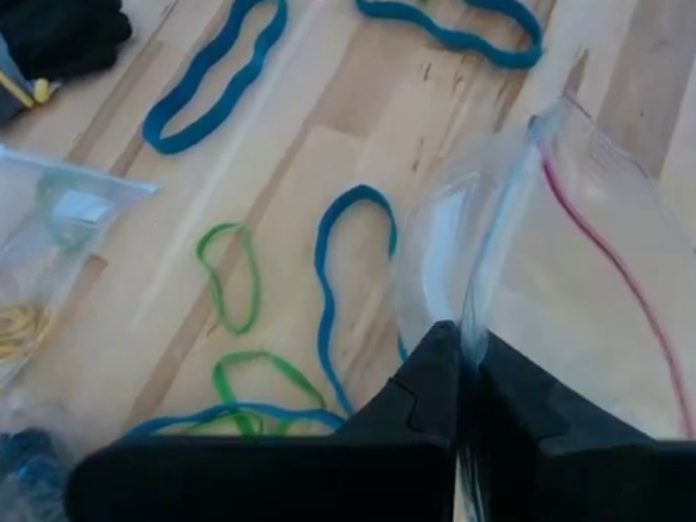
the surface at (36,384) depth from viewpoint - 31.5 cm.
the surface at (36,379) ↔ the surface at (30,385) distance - 0.5 cm.
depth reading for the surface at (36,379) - 31.7 cm.
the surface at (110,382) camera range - 30.2 cm.
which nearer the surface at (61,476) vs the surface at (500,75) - The surface at (61,476).
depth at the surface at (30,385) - 31.6 cm.
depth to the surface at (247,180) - 33.2 cm.
